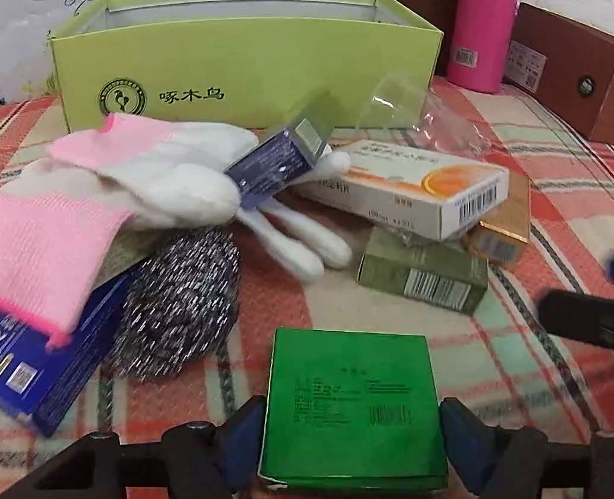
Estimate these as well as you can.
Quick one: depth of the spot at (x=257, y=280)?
8.4 inches
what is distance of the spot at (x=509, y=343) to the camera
7.7 inches
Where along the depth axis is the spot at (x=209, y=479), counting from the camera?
2.9 inches
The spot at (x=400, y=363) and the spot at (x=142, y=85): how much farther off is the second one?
5.2 inches
